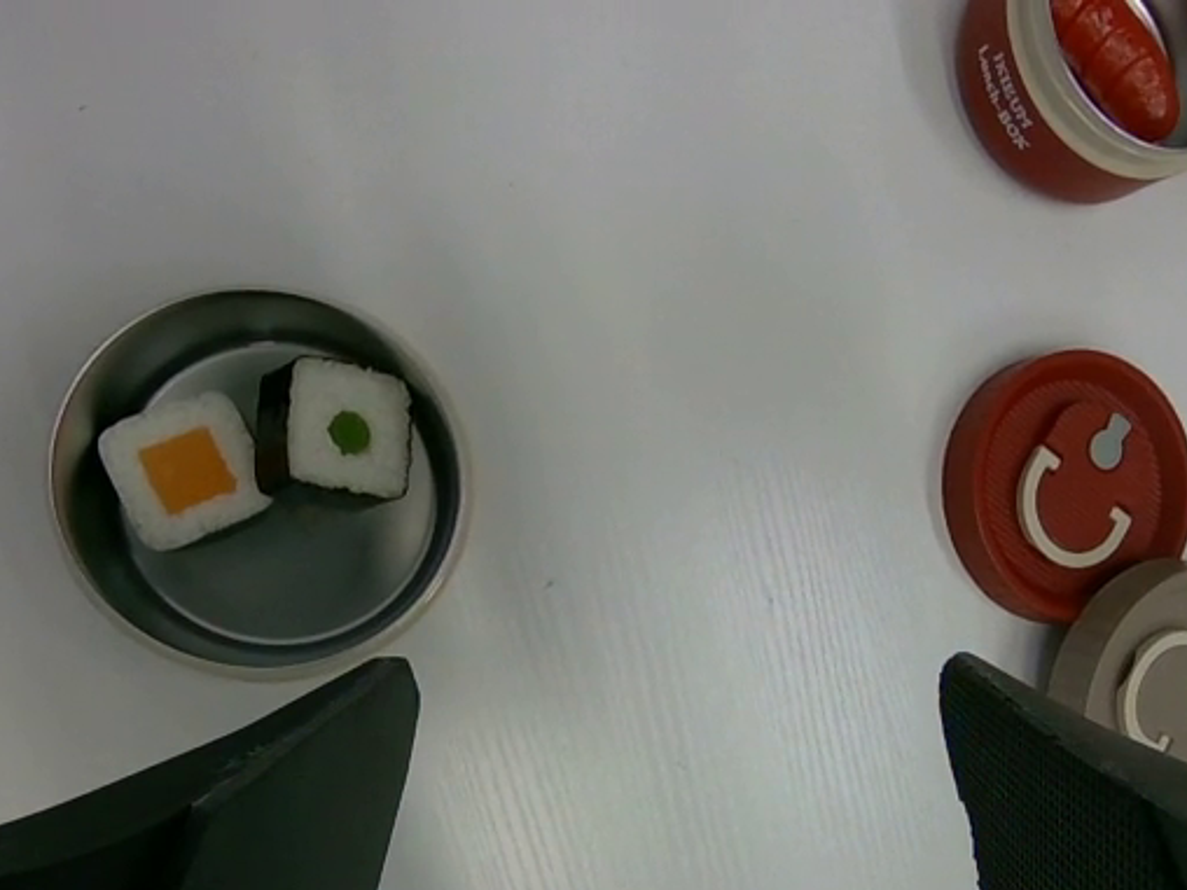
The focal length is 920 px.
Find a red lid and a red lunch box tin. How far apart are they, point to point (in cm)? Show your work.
Red lid: pixel (1069, 489), depth ~ 37.8 cm
Red lunch box tin: pixel (1038, 122), depth ~ 35.1 cm
Offset in the image plane ~ 14.2 cm
Depth offset = 37.8 - 35.1 = 2.7 cm
Distance = sqrt(offset in the image plane**2 + depth offset**2) = sqrt(14.2**2 + 2.7**2) = 14.5 cm
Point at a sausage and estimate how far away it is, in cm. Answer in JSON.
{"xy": [1115, 57], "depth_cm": 36.7}
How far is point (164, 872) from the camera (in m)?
0.080
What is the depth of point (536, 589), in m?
0.329
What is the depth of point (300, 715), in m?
0.116
